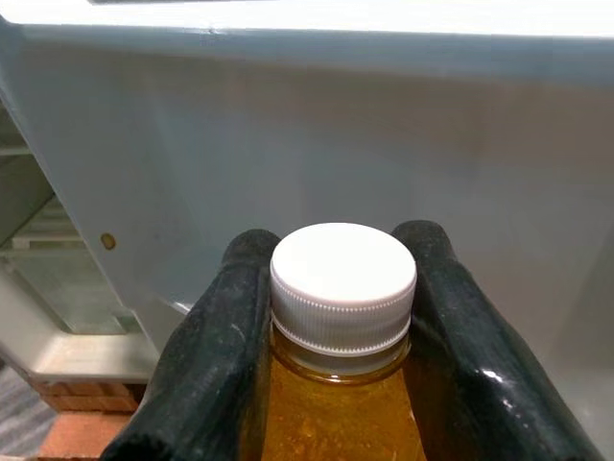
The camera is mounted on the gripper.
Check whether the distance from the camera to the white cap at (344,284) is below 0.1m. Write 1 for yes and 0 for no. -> 1
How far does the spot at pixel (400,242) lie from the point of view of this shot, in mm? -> Its depth is about 85mm.
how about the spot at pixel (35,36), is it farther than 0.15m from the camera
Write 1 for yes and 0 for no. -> 1
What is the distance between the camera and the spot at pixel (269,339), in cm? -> 6.8cm, roughly.
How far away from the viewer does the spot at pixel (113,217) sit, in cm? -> Close to 29.3cm.
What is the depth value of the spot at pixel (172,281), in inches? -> About 12.8in.
